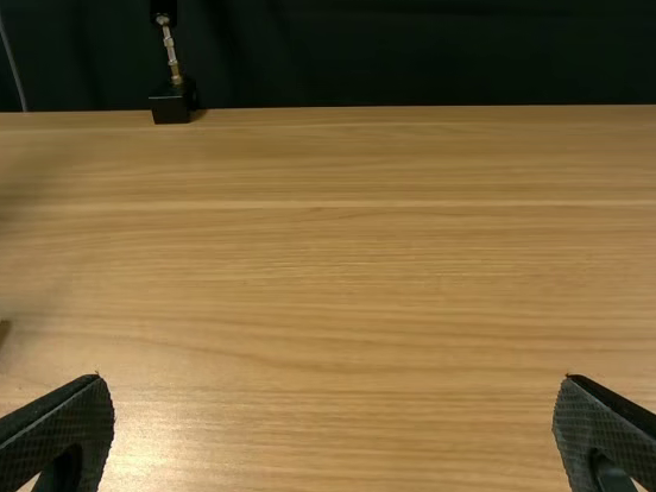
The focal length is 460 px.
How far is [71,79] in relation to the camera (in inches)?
28.46

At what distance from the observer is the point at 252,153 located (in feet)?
1.644

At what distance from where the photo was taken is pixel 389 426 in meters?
0.246

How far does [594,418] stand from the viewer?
3.16 inches

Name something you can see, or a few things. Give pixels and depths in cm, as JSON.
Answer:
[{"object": "dark curtain", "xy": [434, 23], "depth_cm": 61.9}]

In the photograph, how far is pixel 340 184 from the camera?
17.46 inches

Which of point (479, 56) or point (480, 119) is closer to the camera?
point (480, 119)

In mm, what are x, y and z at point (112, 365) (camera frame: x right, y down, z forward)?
(-132, 73, 284)

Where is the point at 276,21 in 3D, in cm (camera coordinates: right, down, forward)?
(-7.3, -31.7, 64.1)

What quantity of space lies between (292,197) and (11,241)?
0.243 metres

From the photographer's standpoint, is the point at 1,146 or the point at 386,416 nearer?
the point at 386,416

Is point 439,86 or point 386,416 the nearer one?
point 386,416

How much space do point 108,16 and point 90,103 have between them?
0.490ft

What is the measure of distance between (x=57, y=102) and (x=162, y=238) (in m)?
0.531

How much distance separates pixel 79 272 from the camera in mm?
354

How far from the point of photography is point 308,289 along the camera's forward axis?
0.330 metres

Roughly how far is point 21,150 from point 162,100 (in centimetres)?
17.0

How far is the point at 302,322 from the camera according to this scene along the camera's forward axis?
30.5cm
